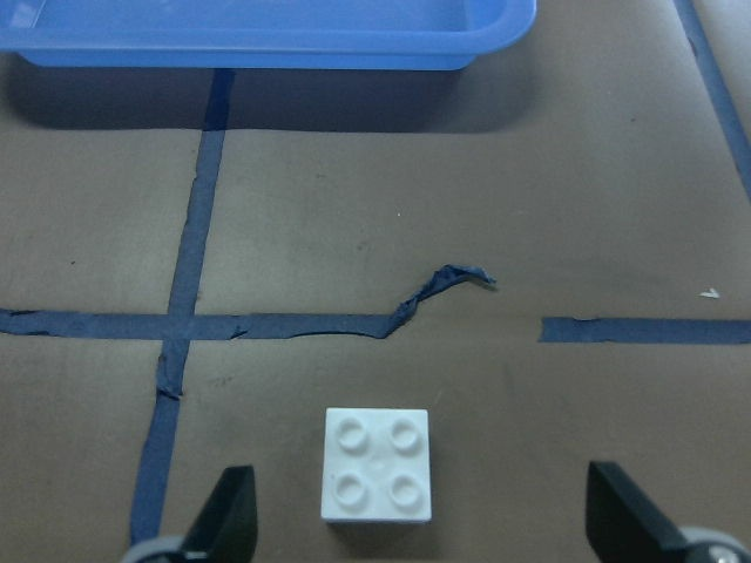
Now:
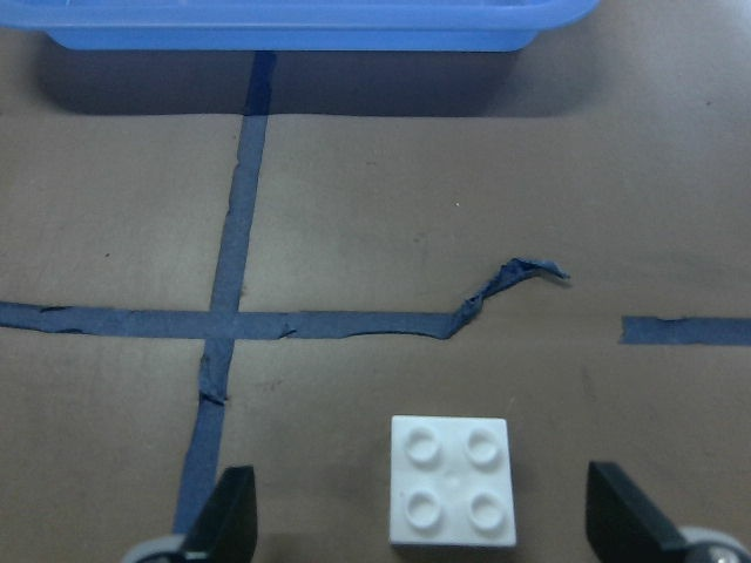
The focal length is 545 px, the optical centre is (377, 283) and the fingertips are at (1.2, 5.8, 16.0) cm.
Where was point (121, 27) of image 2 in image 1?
[88, 50]
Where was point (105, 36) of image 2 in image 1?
[73, 56]
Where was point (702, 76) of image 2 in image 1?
[628, 95]
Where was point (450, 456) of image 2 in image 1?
[375, 443]
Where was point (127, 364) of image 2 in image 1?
[90, 363]
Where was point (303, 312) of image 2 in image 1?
[253, 315]
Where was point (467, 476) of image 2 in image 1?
[390, 460]
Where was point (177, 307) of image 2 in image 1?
[137, 311]
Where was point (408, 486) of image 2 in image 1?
[338, 469]
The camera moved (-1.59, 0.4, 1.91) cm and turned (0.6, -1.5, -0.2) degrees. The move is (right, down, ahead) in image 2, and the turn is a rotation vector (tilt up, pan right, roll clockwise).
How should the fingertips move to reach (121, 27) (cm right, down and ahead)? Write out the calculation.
In image 1: (88, 50)
Lens distortion: small
Corrected for the turn = (88, 50) rotated by (-0.6, 1.5, 0.2) degrees = (108, 59)
Parallax in y = 59 - 27 = 32 px
Pixels from centre = 59 - 283 = -224 px
Depth = (focal length * move down - pixels from centre * move ahead) / parallax = (545 * 0.4 - (-224) * 1.91) / 32 = (218 - (-427.84)) / 32 = 645.84 / 32 = 20.2 cm
Right of the camera = (x - centre x) * depth / focal length = (121 - 377) * 20.2 / 545 = -9.5 cm
Down from the camera = (y - centre y) * depth / focal length = (27 - 283) * 20.2 / 545 = -9.5 cm
Offset = (right, down, depth) - fingertips = (-9.5, -9.5, 20.2) - (1.2, 5.8, 16.0) = (-10.7, -15.3, 4.2) cm
Between the fingers? no
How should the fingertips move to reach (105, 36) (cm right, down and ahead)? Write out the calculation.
In image 1: (73, 56)
Lens distortion: small
Corrected for the turn = (73, 56) rotated by (-0.6, 1.5, 0.2) degrees = (93, 65)
Parallax in y = 65 - 36 = 29 px
Pixels from centre = 65 - 283 = -218 px
Depth = (focal length * move down - pixels from centre * move ahead) / parallax = (545 * 0.4 - (-218) * 1.91) / 29 = (218 - (-416.38)) / 29 = 634.38 / 29 = 21.9 cm
Right of the camera = (x - centre x) * depth / focal length = (105 - 377) * 21.9 / 545 = -10.9 cm
Down from the camera = (y - centre y) * depth / focal length = (36 - 283) * 21.9 / 545 = -9.9 cm
Offset = (right, down, depth) - fingertips = (-10.9, -9.9, 21.9) - (1.2, 5.8, 16.0) = (-12.1, -15.7, 5.9) cm
Between the fingers? no
